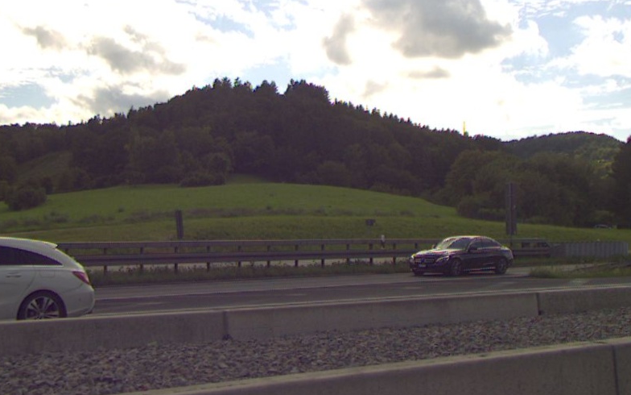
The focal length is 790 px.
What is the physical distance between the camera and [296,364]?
4488mm

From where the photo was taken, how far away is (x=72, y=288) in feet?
37.2

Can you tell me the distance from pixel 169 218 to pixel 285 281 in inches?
1144

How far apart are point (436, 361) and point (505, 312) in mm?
2800

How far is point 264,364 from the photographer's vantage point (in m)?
4.48

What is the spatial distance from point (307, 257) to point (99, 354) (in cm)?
2748

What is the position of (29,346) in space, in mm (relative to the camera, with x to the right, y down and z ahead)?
(-1816, 902, 4825)

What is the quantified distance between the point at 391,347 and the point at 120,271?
7526 mm

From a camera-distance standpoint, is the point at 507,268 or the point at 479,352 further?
the point at 507,268

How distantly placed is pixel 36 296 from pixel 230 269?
51.3 ft

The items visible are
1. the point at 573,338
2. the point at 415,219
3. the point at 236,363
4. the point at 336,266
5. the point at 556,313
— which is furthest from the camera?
the point at 415,219

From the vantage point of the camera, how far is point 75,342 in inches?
199

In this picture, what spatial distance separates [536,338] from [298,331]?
5.38 ft

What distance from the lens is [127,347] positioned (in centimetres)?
489

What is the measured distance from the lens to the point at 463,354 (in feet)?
16.4

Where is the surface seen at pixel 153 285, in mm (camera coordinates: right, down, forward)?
(-2557, 1332, 12198)

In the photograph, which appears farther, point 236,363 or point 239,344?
point 239,344

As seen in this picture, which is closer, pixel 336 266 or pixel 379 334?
pixel 379 334

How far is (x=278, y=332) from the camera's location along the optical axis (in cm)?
557

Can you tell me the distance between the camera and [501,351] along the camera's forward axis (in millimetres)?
5075

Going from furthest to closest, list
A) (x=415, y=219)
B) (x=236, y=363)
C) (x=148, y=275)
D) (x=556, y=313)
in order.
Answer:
(x=415, y=219), (x=148, y=275), (x=556, y=313), (x=236, y=363)

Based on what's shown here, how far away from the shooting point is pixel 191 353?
4779 mm

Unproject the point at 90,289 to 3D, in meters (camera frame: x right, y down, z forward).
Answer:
(-3.38, 1.32, 11.53)
